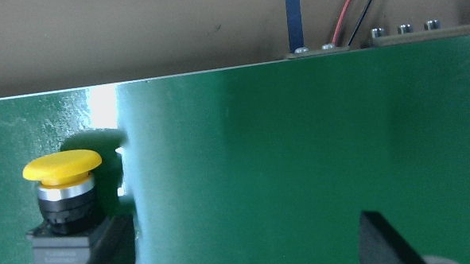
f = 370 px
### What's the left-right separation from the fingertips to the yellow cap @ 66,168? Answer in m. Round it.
Left: 0.10m.

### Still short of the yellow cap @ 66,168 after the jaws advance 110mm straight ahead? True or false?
False.

